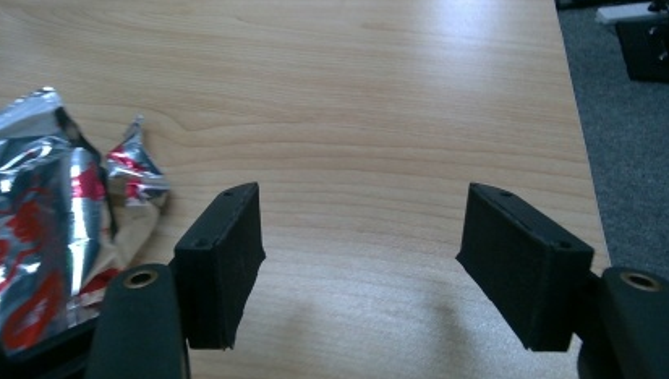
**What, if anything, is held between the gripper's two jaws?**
Nothing

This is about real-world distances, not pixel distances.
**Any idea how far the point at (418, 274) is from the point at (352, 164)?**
about 2.3 inches

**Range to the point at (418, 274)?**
about 5.1 inches

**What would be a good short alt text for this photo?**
Open black gripper above a wooden tabletop

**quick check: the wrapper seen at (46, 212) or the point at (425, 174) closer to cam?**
the wrapper seen at (46, 212)

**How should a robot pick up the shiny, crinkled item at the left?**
Pinch it gently by a raised fold, since it looks thin and easily crumpled.

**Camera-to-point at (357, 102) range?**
about 7.3 inches

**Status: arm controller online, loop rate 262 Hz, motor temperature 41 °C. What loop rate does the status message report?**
262 Hz

